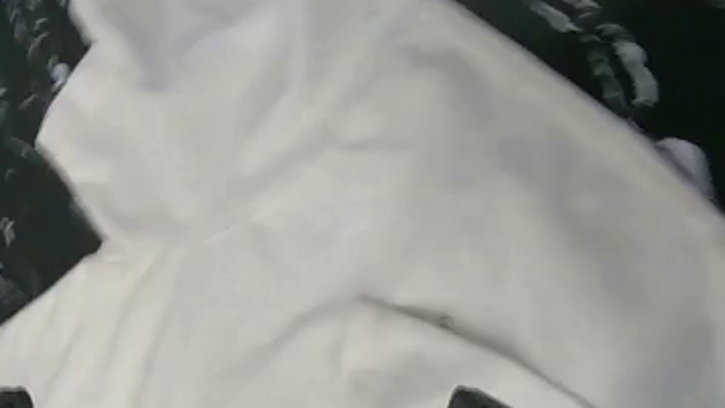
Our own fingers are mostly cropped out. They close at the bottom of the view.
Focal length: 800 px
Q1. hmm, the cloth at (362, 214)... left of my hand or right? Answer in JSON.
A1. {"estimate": "right"}

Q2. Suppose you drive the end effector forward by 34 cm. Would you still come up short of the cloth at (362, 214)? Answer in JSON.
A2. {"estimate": false}

